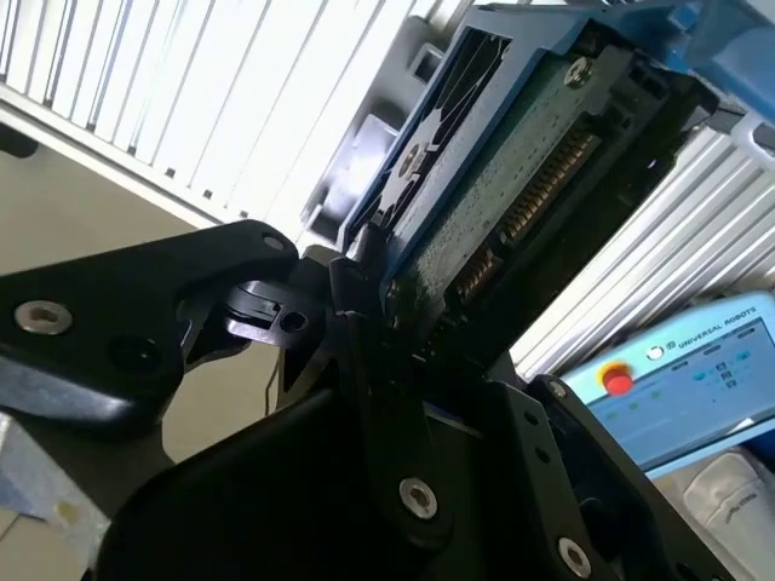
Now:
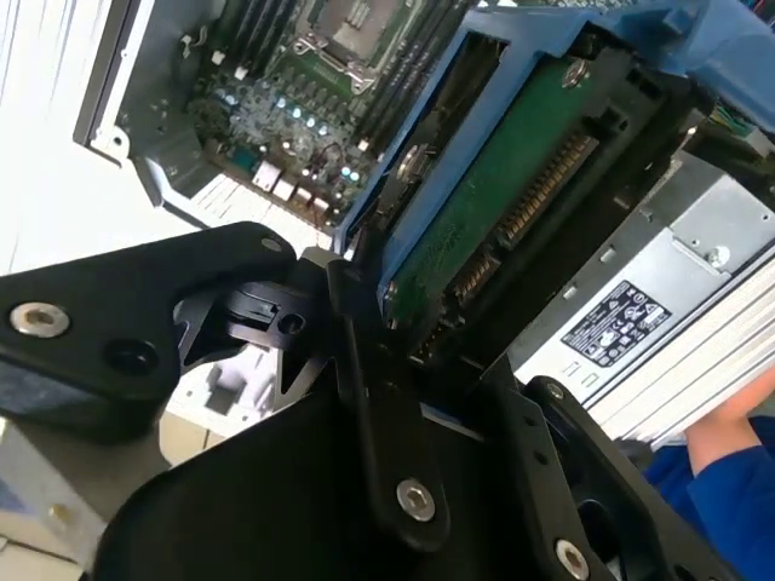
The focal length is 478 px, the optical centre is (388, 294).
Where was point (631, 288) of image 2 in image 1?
out of view
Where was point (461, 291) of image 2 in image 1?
moved
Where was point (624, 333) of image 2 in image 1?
out of view
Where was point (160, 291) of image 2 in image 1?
on the gripper
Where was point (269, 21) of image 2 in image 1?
out of view
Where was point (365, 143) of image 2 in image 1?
out of view
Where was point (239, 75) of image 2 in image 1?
out of view
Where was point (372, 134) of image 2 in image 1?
out of view
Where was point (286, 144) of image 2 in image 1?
out of view
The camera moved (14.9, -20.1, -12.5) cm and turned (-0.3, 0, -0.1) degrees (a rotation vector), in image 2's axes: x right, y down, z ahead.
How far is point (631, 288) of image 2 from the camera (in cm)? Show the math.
In image 1: out of view, so can't triangulate
Depth by eye ~ 33.1 cm
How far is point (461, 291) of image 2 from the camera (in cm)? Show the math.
In image 1: it moved, so can't triangulate
Depth by eye ~ 9.9 cm
